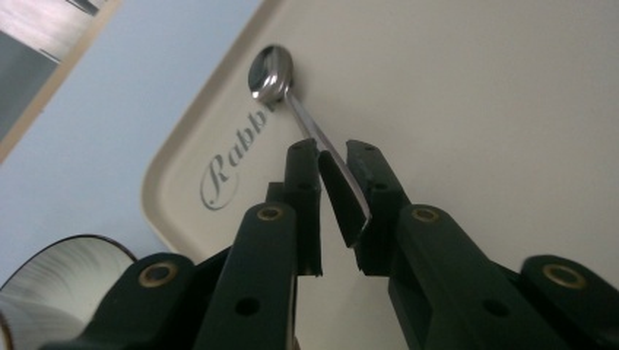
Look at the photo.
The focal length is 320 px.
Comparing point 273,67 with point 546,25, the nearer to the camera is point 546,25.
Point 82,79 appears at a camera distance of 328 mm.
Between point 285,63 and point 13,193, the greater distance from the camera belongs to point 13,193.
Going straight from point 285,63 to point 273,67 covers 8 mm.
